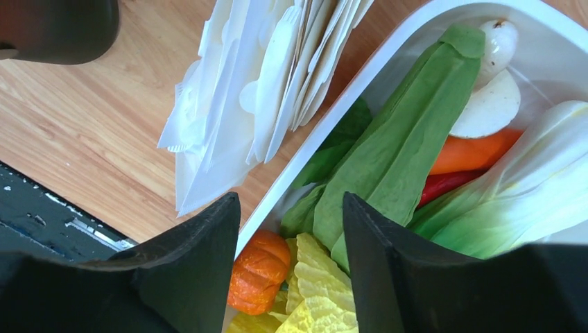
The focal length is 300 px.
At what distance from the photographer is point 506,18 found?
170 millimetres

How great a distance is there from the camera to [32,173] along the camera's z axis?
0.291 m

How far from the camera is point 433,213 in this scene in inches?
9.87

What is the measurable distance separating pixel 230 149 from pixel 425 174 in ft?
0.426

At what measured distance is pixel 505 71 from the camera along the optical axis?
0.698ft

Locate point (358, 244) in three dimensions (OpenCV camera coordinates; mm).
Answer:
(25, 30, 111)

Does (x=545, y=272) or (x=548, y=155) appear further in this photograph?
(x=548, y=155)

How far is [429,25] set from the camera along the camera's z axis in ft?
0.565

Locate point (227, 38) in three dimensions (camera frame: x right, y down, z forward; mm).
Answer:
(-30, -59, 139)

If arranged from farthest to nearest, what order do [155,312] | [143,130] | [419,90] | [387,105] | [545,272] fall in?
[143,130] → [387,105] → [419,90] → [155,312] → [545,272]

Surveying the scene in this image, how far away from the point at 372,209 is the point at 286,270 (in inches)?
6.71

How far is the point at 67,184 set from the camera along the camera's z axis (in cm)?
29.7

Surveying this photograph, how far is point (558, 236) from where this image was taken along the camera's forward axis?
276mm

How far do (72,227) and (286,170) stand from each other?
0.266 m

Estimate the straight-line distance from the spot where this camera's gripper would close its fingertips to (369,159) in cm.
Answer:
8.5

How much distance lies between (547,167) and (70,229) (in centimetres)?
43.8

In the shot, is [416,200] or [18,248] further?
[18,248]

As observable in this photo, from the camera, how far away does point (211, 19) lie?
0.456 feet

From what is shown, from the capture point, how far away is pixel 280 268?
26.0 centimetres

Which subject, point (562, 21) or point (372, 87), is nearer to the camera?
point (562, 21)

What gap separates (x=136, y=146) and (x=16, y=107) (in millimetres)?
106

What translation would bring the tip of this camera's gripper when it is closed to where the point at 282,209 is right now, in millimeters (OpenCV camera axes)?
(-2, 25, 134)

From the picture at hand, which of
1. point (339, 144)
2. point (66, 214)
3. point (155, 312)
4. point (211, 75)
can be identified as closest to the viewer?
point (155, 312)

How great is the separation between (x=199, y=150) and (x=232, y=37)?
0.204 ft

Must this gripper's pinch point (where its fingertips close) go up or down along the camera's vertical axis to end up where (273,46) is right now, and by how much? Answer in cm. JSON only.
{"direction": "up", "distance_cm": 7.4}

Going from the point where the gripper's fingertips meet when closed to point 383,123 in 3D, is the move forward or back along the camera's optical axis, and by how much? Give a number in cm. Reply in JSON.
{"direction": "forward", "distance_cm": 4.6}

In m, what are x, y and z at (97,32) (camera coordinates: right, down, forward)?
(-0.143, -0.098, 0.218)
